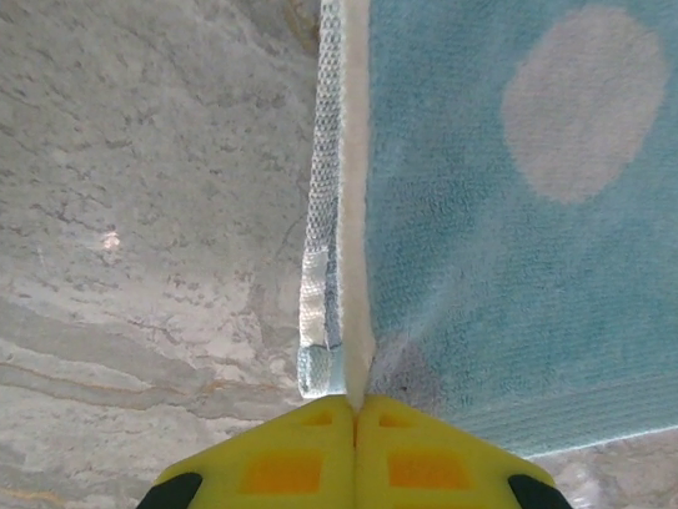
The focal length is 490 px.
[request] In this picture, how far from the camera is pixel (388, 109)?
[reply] 11.3 cm
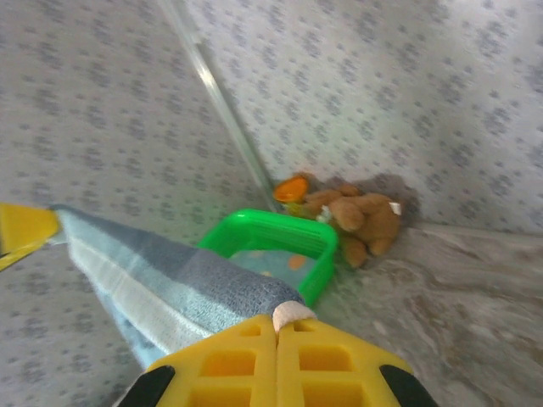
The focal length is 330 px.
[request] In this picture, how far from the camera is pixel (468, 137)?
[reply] 57.0 cm
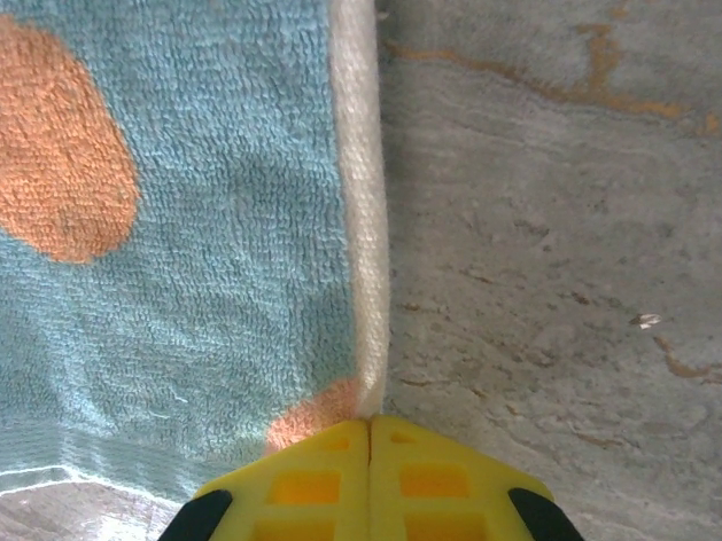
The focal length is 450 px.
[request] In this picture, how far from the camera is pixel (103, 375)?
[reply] 10.8 cm
